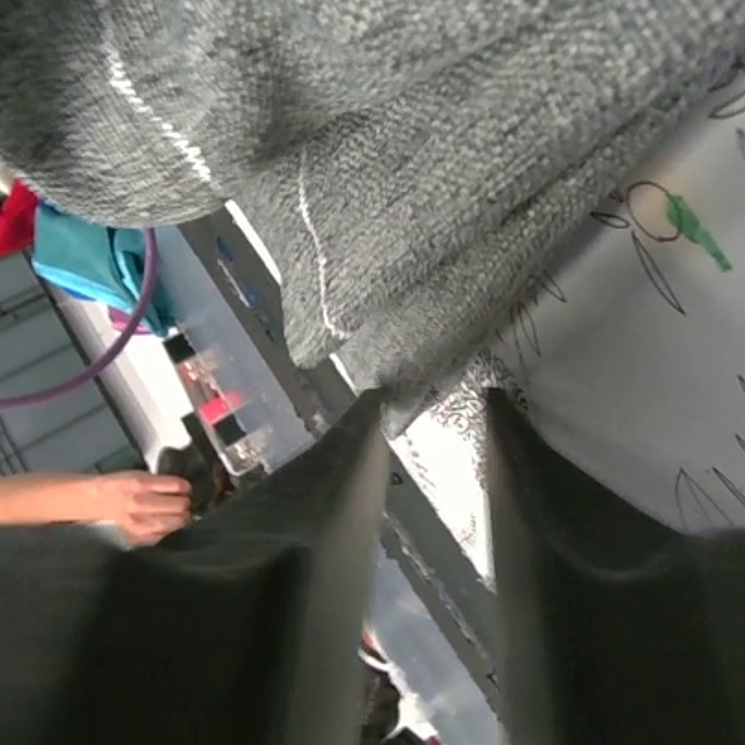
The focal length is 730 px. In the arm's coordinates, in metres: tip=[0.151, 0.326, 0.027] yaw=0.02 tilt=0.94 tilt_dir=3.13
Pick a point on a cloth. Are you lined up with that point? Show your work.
Cloth: pixel (415, 58)
Where the gripper would land if lowered vertically: (482, 373)
Gap right in the image: about 0.014 m, ignoring height (the point only appears left of the landing spot because of the viewpoint)
Gap up in the image: about 0.088 m
Image right, in the arm's axes = (cos(yaw), sin(yaw)) = (cos(0.02), sin(0.02)) = (1.000, 0.020)
Image up, in the arm's axes = (-sin(yaw), cos(yaw)) = (-0.020, 1.000)
Move = gap right * image right + gap up * image up = 0.014 * (1.000, 0.020) + 0.088 * (-0.020, 1.000) = (0.012, 0.088) m
Goal = tip + move = (0.151, 0.326) + (0.012, 0.088) = (0.163, 0.414) m
Length of the move = sqrt(0.012^2 + 0.088^2) = 0.089 m
Lined up (within 0.02 m)? 0.089 >= 0.02, so no
